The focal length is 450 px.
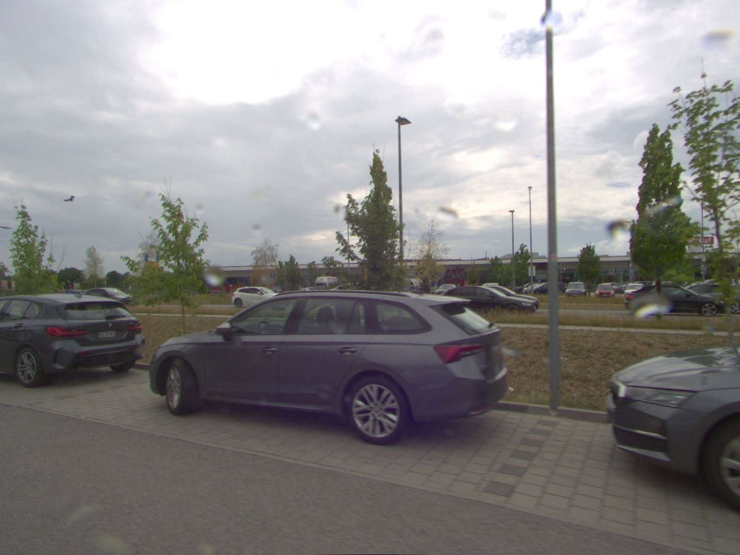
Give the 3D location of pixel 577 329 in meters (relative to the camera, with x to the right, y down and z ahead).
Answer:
(6.72, 1.61, 14.63)

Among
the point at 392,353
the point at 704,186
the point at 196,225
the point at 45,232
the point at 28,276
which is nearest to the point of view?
the point at 392,353

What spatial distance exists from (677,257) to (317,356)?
15.5 metres

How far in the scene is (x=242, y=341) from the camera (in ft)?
16.7

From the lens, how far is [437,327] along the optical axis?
4317 mm

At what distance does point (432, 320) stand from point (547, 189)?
8.61 ft

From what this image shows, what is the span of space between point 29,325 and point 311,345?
5.53 m

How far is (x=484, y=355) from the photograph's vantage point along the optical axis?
14.6 ft

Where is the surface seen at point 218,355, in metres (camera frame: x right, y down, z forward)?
(-1.72, 0.86, 5.17)

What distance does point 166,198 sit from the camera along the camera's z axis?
1440 cm

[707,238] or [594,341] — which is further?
[594,341]

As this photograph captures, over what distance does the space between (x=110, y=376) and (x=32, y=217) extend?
1379cm

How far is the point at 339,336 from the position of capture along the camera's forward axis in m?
4.68

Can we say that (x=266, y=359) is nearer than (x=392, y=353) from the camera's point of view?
No

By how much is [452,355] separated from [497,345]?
801 millimetres

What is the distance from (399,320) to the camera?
16.6ft

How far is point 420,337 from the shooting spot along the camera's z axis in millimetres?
4333

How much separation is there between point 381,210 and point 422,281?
121ft

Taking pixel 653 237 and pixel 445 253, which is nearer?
pixel 653 237

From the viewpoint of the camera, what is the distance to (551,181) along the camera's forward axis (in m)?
5.89

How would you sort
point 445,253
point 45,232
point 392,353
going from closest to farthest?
1. point 392,353
2. point 45,232
3. point 445,253

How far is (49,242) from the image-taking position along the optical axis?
1852 centimetres

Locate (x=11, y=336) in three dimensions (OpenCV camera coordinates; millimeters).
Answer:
(-5797, 916, 7356)
